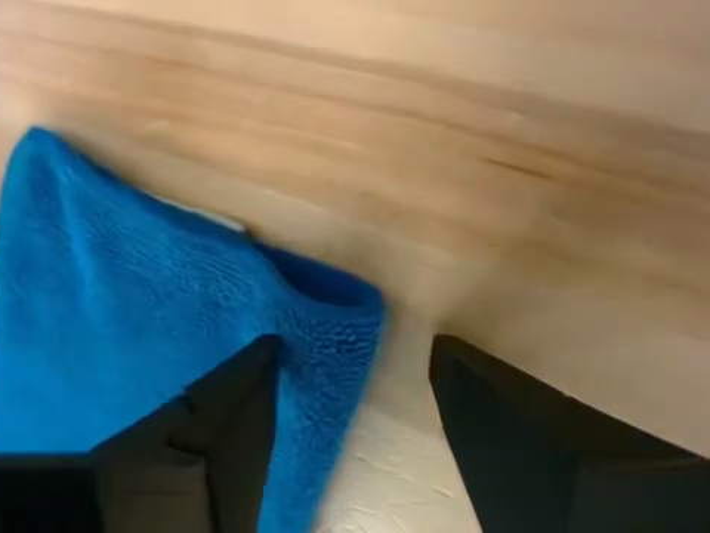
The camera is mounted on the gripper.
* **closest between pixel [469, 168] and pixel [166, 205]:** pixel [469, 168]
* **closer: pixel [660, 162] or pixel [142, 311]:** pixel [660, 162]
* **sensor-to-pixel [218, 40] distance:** 8.8 cm
